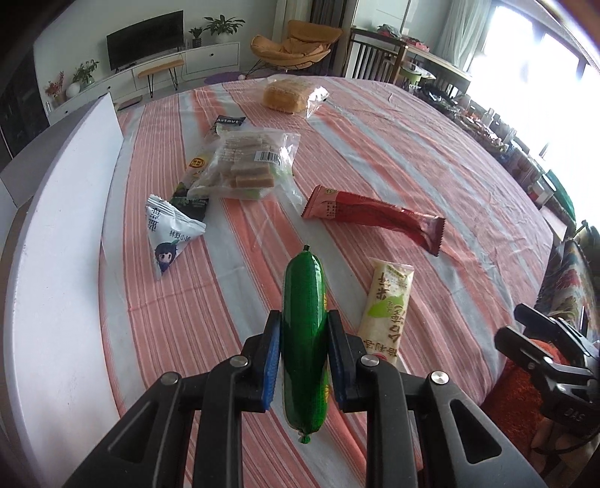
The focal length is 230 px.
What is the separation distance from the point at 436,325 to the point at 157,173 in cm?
35.0

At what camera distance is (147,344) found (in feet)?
0.457

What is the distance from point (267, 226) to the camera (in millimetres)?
210

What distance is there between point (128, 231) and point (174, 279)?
88mm

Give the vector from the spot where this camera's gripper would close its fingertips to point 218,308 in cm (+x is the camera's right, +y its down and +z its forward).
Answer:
(-6.4, 0.4, 3.4)

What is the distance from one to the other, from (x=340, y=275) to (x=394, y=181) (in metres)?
0.164

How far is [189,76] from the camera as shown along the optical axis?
1700 millimetres

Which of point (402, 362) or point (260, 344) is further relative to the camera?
point (402, 362)

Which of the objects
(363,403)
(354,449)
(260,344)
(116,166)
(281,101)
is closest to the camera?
(363,403)

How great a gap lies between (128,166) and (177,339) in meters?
0.261

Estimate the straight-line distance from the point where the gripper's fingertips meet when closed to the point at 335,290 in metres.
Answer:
0.061

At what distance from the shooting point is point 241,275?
18.1 centimetres

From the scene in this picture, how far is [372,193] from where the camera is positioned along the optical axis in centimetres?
25.4

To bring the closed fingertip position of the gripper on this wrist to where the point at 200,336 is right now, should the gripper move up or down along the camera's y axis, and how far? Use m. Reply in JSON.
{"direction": "down", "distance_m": 0.023}

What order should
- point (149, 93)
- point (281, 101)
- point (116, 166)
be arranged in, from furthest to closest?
point (149, 93), point (281, 101), point (116, 166)

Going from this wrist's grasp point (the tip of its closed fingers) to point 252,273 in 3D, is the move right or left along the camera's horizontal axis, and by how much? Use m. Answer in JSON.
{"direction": "left", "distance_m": 0.040}

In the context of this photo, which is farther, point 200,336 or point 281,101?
point 281,101

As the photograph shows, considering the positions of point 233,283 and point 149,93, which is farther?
point 149,93

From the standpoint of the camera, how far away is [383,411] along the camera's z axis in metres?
0.054

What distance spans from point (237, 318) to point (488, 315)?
0.254 m

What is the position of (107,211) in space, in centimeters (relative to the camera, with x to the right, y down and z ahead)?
(-23.1, -5.5, 19.6)

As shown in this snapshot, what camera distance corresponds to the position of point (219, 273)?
0.179 meters

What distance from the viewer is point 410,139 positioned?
35.9cm

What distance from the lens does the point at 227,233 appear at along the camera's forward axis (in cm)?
20.0

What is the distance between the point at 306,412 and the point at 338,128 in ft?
1.233

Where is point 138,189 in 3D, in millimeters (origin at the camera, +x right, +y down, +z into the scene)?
(-197, -82, 218)

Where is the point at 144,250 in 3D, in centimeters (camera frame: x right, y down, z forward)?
(-14.7, -0.7, 17.9)
